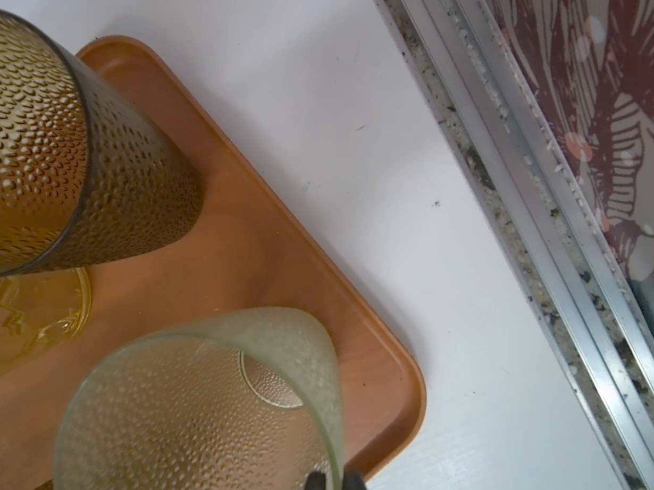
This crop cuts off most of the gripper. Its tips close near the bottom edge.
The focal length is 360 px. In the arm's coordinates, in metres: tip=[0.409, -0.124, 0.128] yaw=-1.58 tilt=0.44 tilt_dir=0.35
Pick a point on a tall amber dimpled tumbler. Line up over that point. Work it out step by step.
Tall amber dimpled tumbler: at (29, 175)
Where the gripper would land: (362, 368)
Gap right in the image ≈ -0.139 m
Gap up in the image ≈ 0.091 m
Image right, in the arm's axes = (cos(yaw), sin(yaw)) = (cos(-1.58), sin(-1.58)) = (-0.009, -1.000)
Image up, in the arm's axes = (-sin(yaw), cos(yaw)) = (1.000, -0.009)
Move = gap right × image right + gap up × image up = -0.139 × (-0.009, -1.000) + 0.091 × (1.000, -0.009) = (0.092, 0.138) m
Goal = tip + move = (0.409, -0.124) + (0.092, 0.138) = (0.501, 0.014) m
Length of the move = √(0.092² + 0.138²) = 0.166 m
Lined up to begin with (within 0.02 m)? 0.166 ≥ 0.02, so no
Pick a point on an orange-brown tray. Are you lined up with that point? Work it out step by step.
Orange-brown tray: at (249, 259)
Where the gripper would land: (362, 368)
Gap right in the image ≈ -0.065 m
Gap up in the image ≈ 0.056 m
Image right, in the arm's axes = (cos(yaw), sin(yaw)) = (cos(-1.58), sin(-1.58)) = (-0.009, -1.000)
Image up, in the arm's axes = (-sin(yaw), cos(yaw)) = (1.000, -0.009)
Move = gap right × image right + gap up × image up = -0.065 × (-0.009, -1.000) + 0.056 × (1.000, -0.009) = (0.057, 0.064) m
Goal = tip + move = (0.409, -0.124) + (0.057, 0.064) = (0.466, -0.060) m
Length of the move = √(0.057² + 0.064²) = 0.086 m
Lined up (within 0.02 m)? 0.086 ≥ 0.02, so no
